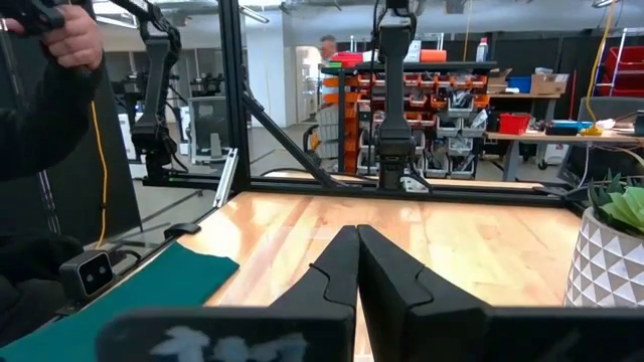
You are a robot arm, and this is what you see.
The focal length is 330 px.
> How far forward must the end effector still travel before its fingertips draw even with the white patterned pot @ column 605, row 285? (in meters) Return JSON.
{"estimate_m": 0.147}
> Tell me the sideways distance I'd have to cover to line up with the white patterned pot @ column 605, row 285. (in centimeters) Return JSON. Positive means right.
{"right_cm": 24.4}
